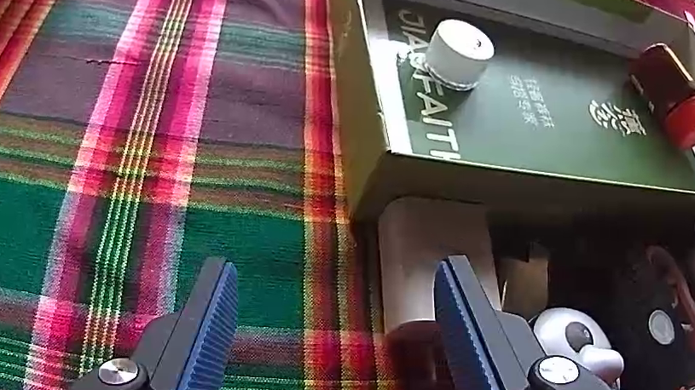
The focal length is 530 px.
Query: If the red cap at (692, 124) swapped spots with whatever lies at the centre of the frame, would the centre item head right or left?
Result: right
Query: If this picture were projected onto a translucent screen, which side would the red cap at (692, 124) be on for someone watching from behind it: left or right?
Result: left
